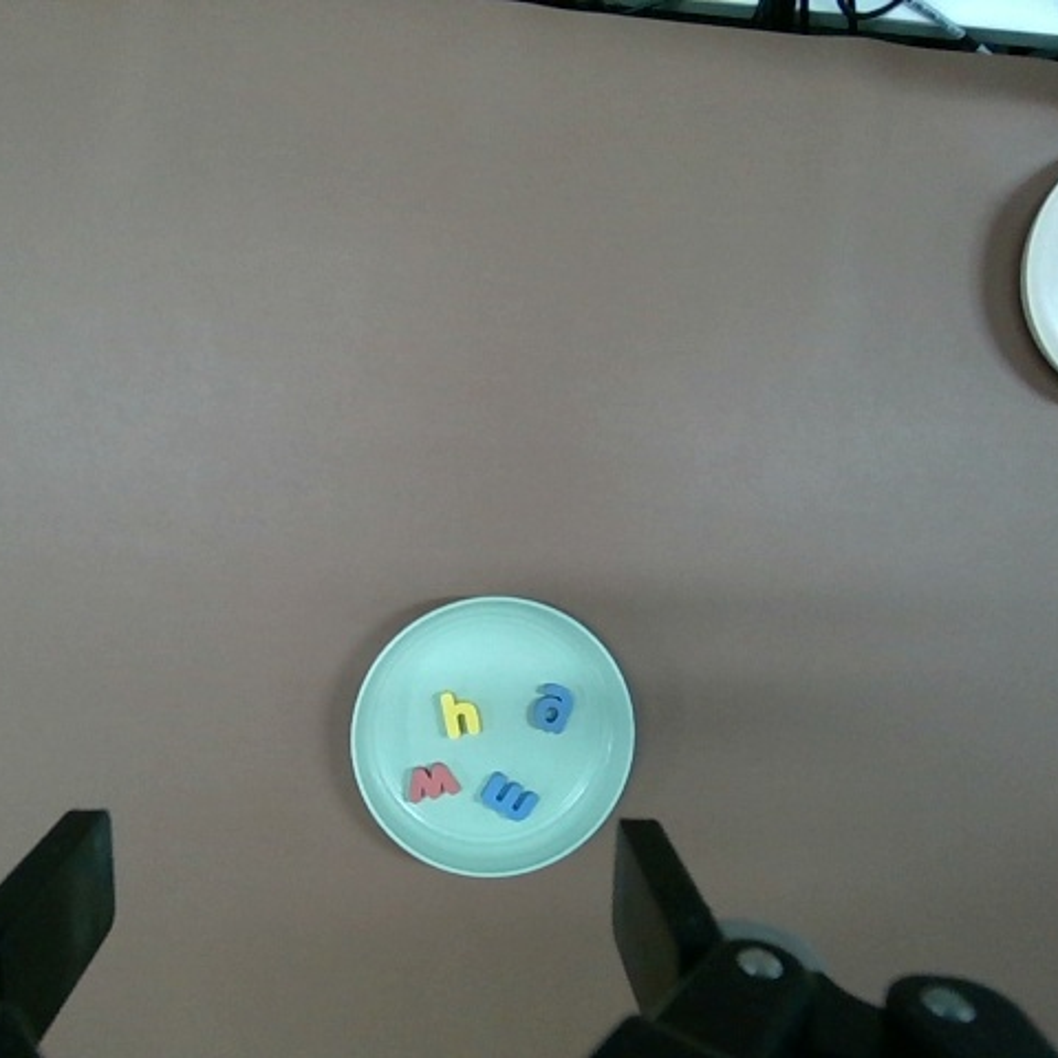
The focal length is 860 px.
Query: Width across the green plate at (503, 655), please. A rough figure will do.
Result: I'd say 20 cm.
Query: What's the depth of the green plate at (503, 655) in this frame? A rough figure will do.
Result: The depth is 62 cm.
